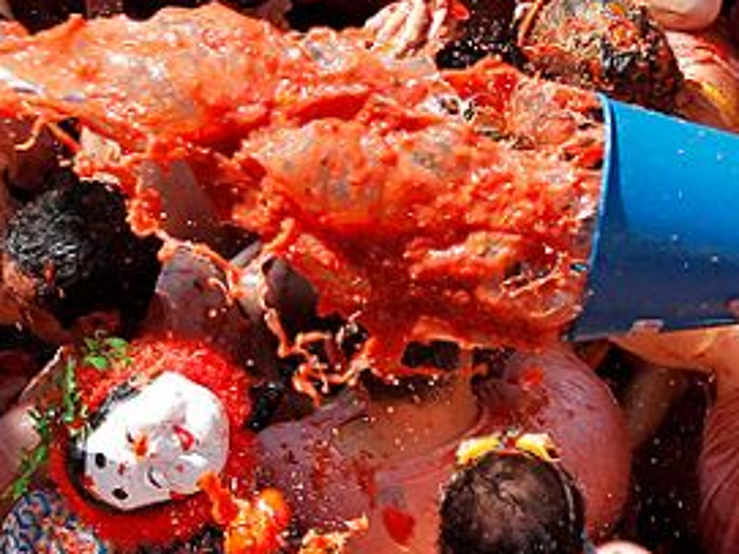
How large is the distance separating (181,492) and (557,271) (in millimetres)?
876

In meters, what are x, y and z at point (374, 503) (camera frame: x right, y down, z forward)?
(0.01, 0.47, 4.90)

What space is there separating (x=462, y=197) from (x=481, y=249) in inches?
4.1

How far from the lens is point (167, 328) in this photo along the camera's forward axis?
512 centimetres

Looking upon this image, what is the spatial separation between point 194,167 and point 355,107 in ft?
1.17

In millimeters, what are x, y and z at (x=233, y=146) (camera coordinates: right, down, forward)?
(-262, -252, 4562)

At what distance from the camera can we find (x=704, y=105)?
560 centimetres

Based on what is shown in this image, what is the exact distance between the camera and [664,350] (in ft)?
17.5

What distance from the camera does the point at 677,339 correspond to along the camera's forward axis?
5285mm

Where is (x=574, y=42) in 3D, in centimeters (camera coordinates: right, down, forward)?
(45, -52, 529)

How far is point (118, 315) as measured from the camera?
4.97 meters

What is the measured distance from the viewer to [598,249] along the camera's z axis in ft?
13.9

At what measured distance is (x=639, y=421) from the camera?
561cm

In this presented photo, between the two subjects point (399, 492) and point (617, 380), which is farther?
point (617, 380)

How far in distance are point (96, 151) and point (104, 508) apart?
0.96 meters

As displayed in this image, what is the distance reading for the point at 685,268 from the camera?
4.29m

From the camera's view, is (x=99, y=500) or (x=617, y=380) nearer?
(x=99, y=500)

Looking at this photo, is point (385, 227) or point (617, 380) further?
point (617, 380)

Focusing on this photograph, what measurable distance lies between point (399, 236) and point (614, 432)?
3.17 feet

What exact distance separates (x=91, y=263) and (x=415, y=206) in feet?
2.71

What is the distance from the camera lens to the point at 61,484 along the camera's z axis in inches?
187
